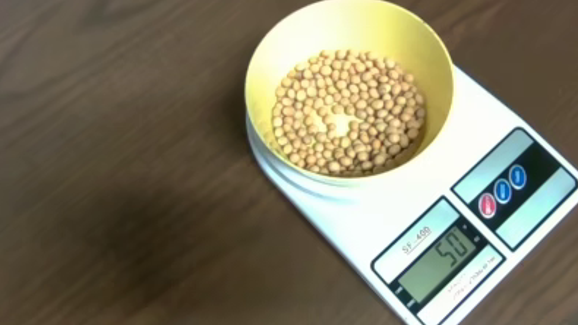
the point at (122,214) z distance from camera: 34.4 cm
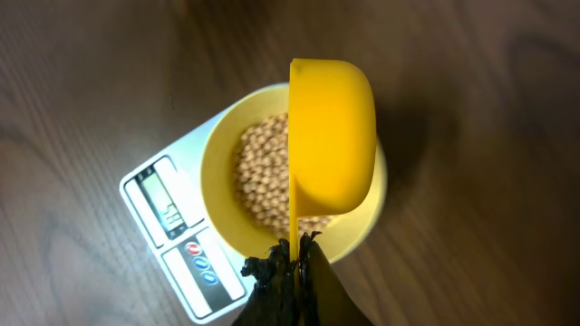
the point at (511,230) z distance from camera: 25.6 cm
